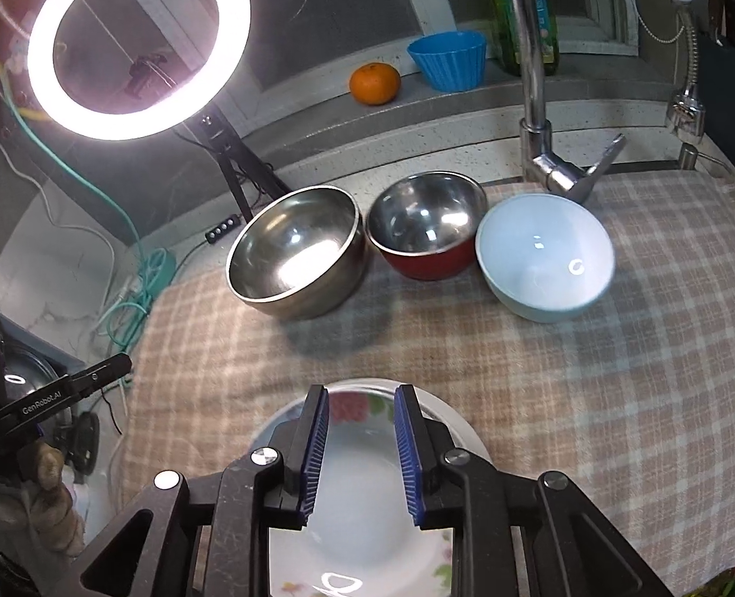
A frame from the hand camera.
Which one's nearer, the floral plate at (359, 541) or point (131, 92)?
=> floral plate at (359, 541)
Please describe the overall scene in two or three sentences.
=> The photo shows a cloth-covered surface beside a window, with three bowls in a row and floral dishware near the gripper. An orange fruit and a blue fluted cup rest on the ledge behind, next to a metal faucet. A bright ring light stands at the upper left, with cables running down the left side.
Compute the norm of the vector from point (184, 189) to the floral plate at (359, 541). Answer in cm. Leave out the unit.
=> 58.6
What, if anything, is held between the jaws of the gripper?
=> Nothing; the jaws are open.
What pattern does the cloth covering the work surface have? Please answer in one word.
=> Plaid
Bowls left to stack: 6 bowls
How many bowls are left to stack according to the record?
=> 6 bowls
